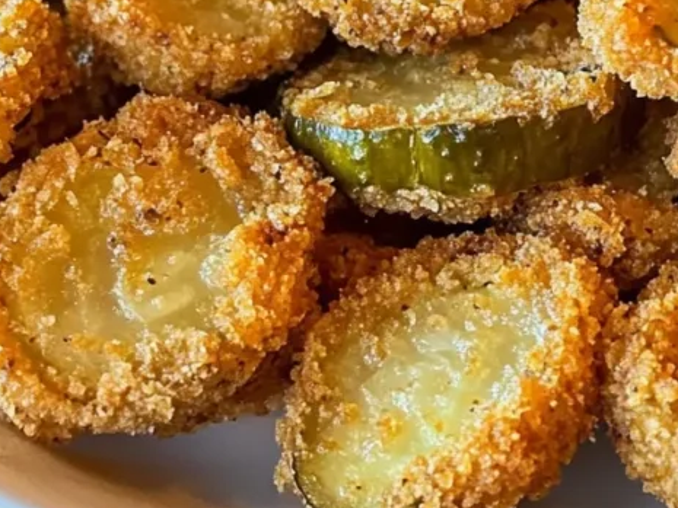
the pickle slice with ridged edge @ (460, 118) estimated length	0.032 m.
